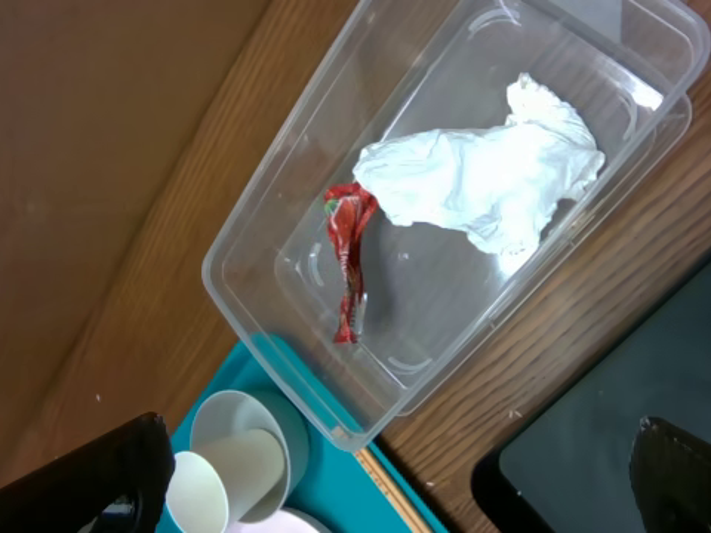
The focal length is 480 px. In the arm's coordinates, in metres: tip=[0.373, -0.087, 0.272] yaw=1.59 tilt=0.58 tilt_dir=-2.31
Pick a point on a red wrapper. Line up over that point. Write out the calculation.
Red wrapper: pixel (348, 200)
Going straight down, the gripper lands at: (566, 298)
Error right in the image ≈ -0.171 m
Error up in the image ≈ 0.075 m
Image right, in the arm's axes = (cos(yaw), sin(yaw)) = (cos(1.59), sin(1.59)) = (-0.019, 1.000)
Image up, in the arm's axes = (-sin(yaw), cos(yaw)) = (-1.000, -0.019)
Move = error right * image right + error up * image up = -0.171 * (-0.019, 1.000) + 0.075 * (-1.000, -0.019) = (-0.072, -0.172) m
Target = tip + move = (0.373, -0.087) + (-0.072, -0.172) = (0.301, -0.259) m
Distance to move = sqrt((-0.072)^2 + (-0.172)^2) = 0.186 m
Lined up before the move (within 0.02 m)? 0.186 >= 0.02, so no
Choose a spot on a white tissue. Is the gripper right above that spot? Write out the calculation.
White tissue: pixel (477, 182)
Going straight down, the gripper lands at: (566, 298)
Error right in the image ≈ -0.056 m
Error up in the image ≈ 0.082 m
Image right, in the arm's axes = (cos(yaw), sin(yaw)) = (cos(1.59), sin(1.59)) = (-0.019, 1.000)
Image up, in the arm's axes = (-sin(yaw), cos(yaw)) = (-1.000, -0.019)
Move = error right * image right + error up * image up = -0.056 * (-0.019, 1.000) + 0.082 * (-1.000, -0.019) = (-0.081, -0.058) m
Target = tip + move = (0.373, -0.087) + (-0.081, -0.058) = (0.292, -0.145) m
Distance to move = sqrt((-0.081)^2 + (-0.058)^2) = 0.100 m
Lined up (within 0.02 m)? 0.100 >= 0.02, so no
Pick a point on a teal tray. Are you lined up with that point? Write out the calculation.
Teal tray: pixel (338, 496)
Going straight down, the gripper lands at: (566, 298)
Error right in the image ≈ -0.197 m
Error up in the image ≈ -0.195 m
Image right, in the arm's axes = (cos(yaw), sin(yaw)) = (cos(1.59), sin(1.59)) = (-0.019, 1.000)
Image up, in the arm's axes = (-sin(yaw), cos(yaw)) = (-1.000, -0.019)
Move = error right * image right + error up * image up = -0.197 * (-0.019, 1.000) + (-0.195) * (-1.000, -0.019) = (0.199, -0.193) m
Target = tip + move = (0.373, -0.087) + (0.199, -0.193) = (0.572, -0.280) m
Distance to move = sqrt(0.199^2 + (-0.193)^2) = 0.277 m
Lined up (within 0.02 m)? 0.277 >= 0.02, so no
